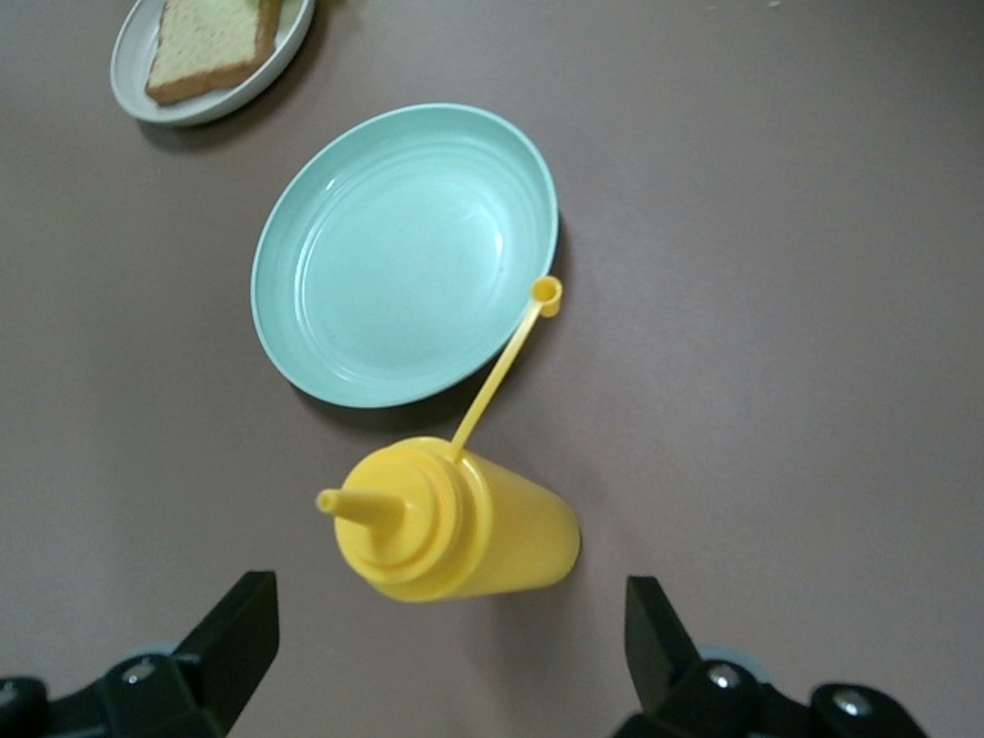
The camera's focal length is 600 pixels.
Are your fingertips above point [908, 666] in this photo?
Yes.
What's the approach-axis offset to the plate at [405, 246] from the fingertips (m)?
Approx. 0.224 meters.
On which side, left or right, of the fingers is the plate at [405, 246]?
Left.
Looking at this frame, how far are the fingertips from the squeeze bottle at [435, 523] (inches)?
Approx. 0.8 inches.
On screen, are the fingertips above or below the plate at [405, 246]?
Below.
